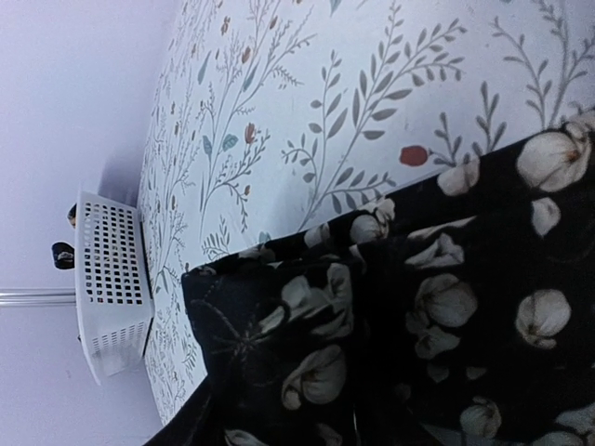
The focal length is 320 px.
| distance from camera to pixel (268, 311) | 6.6 centimeters |
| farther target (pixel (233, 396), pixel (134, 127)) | Pixel (134, 127) |
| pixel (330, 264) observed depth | 7.0 centimeters |
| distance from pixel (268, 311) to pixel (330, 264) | 1.7 centimeters |
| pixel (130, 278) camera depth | 39.2 centimeters |
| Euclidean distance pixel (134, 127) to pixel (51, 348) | 52.1 centimeters |
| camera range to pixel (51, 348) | 52.0 centimeters |
